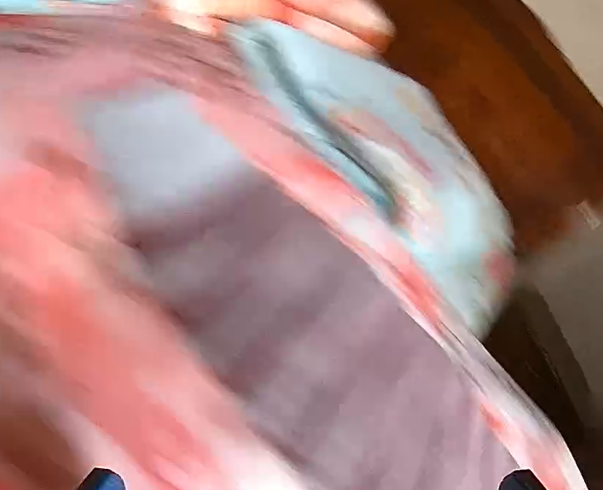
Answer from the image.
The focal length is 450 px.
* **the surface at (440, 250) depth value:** 772 millimetres.
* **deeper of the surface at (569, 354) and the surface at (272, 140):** The surface at (569, 354).
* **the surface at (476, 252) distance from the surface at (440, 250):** 429 millimetres.
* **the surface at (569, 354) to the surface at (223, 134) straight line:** 1639 millimetres.
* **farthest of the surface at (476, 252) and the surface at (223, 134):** The surface at (476, 252).
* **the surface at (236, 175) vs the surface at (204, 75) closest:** The surface at (236, 175).
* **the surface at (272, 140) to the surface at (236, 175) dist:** 61 millimetres.
